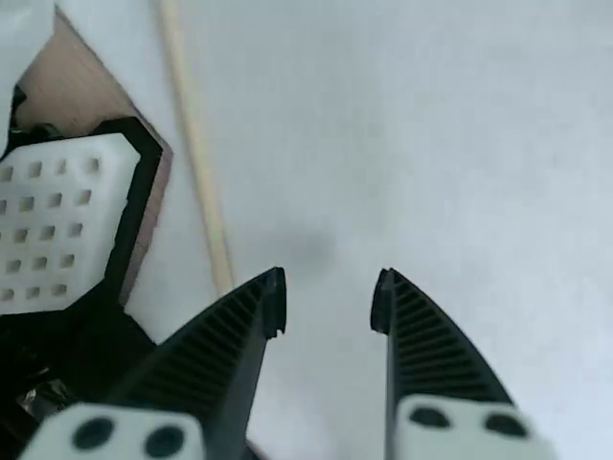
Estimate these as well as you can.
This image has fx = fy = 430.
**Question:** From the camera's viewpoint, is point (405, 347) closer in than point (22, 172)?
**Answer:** Yep

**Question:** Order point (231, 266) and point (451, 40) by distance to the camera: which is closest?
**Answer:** point (451, 40)

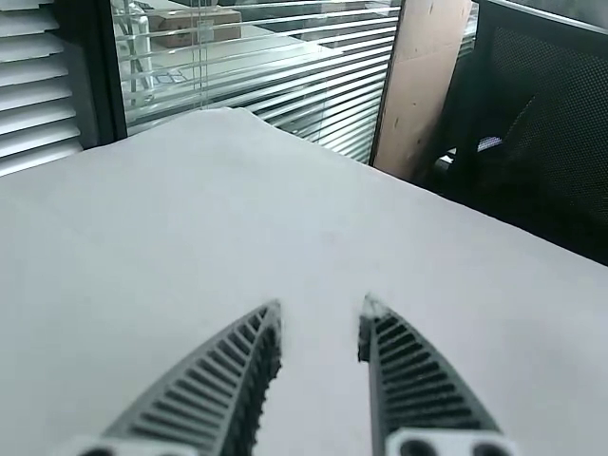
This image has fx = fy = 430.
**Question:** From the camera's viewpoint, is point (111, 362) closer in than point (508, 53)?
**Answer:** Yep

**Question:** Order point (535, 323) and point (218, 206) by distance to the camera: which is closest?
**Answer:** point (535, 323)

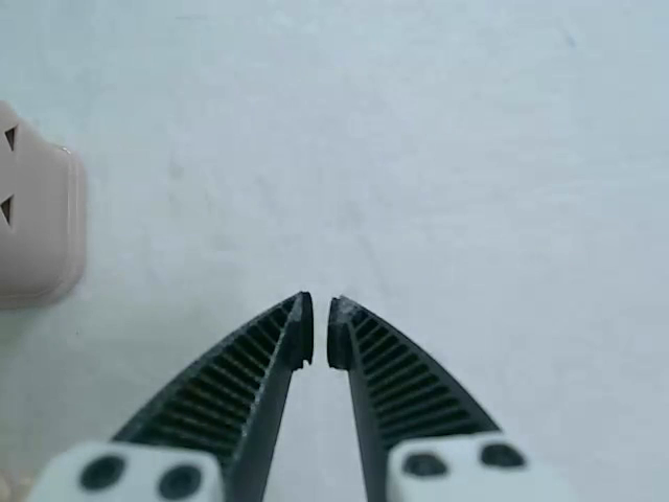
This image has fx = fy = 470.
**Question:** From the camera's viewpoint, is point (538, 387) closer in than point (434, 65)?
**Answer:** Yep

